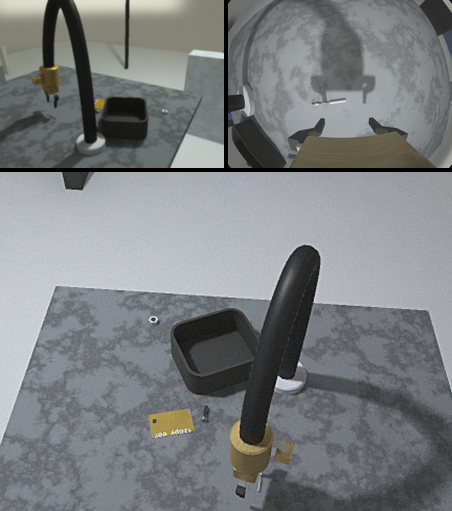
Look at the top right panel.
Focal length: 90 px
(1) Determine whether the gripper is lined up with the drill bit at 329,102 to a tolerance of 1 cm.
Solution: no
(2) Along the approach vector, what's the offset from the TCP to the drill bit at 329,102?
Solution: ~3.0 cm
